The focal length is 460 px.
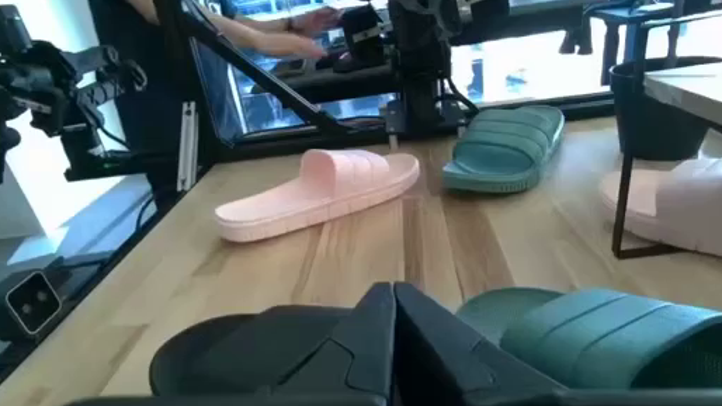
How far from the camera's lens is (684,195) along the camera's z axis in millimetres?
370

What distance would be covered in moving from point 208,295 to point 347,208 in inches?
7.33

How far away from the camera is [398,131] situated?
2.446ft

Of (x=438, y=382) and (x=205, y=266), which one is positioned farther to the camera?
(x=205, y=266)

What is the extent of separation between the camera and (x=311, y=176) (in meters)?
0.55

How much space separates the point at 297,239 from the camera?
0.49m

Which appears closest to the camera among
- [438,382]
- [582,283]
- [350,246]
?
[438,382]

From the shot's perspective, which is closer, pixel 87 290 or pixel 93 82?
pixel 87 290

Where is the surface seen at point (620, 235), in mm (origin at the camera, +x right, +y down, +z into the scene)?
(215, 27, 379)

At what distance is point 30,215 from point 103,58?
219.9 centimetres

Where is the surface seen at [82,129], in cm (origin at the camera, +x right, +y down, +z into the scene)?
(-48.0, -12.5, 77.1)

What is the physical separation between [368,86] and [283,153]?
1.397 ft

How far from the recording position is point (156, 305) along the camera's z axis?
409 millimetres

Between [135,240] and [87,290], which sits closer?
[87,290]

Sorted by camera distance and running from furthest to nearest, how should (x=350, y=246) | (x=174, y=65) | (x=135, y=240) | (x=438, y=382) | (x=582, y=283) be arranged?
(x=174, y=65), (x=135, y=240), (x=350, y=246), (x=582, y=283), (x=438, y=382)

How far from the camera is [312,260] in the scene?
1.456ft

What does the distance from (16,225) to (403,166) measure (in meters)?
2.67

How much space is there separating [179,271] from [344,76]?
0.78 metres

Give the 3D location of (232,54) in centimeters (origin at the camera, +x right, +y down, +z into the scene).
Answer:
(-20.1, -23.2, 71.5)

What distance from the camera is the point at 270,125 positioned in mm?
897

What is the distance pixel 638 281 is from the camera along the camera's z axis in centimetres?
35.0

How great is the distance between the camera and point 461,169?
0.54 meters

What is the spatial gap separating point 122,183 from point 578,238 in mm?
756
